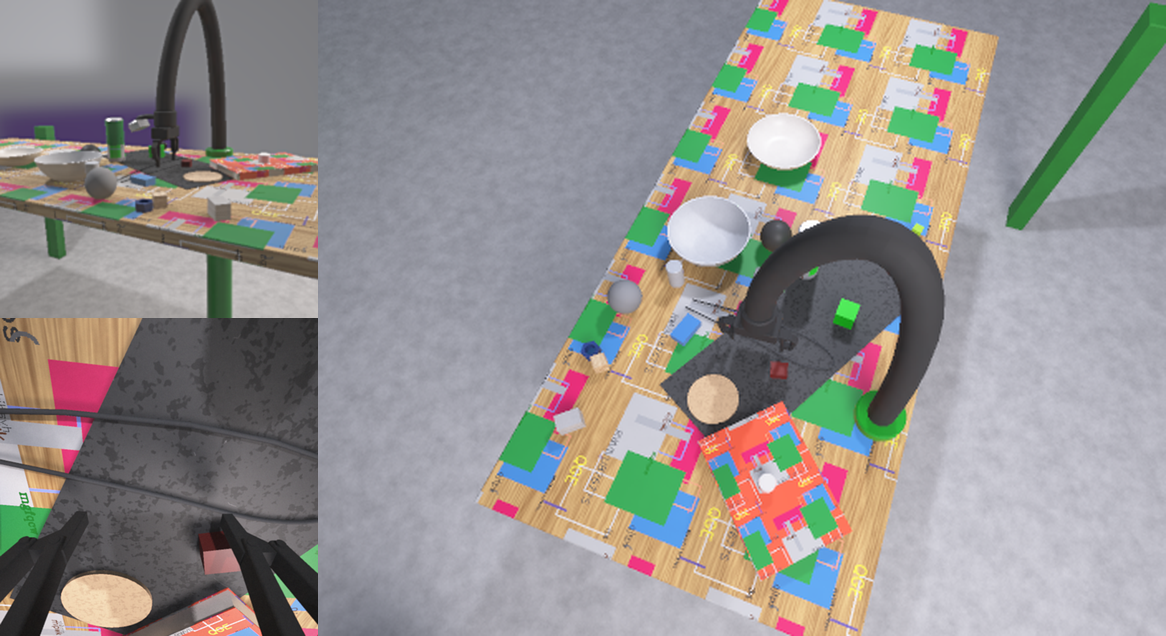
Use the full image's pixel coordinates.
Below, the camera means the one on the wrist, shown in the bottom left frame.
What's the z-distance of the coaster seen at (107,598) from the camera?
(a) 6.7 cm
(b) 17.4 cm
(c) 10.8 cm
(b) 17.4 cm
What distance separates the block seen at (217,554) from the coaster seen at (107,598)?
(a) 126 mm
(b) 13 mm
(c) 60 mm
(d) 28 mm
(a) 126 mm
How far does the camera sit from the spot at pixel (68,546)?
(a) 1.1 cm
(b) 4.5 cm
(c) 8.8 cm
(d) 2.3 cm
(c) 8.8 cm
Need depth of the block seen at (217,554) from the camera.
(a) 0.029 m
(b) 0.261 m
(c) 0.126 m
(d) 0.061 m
(c) 0.126 m
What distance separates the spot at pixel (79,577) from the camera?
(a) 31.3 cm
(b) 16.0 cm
(b) 16.0 cm
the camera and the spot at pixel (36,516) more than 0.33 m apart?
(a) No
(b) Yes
(a) No
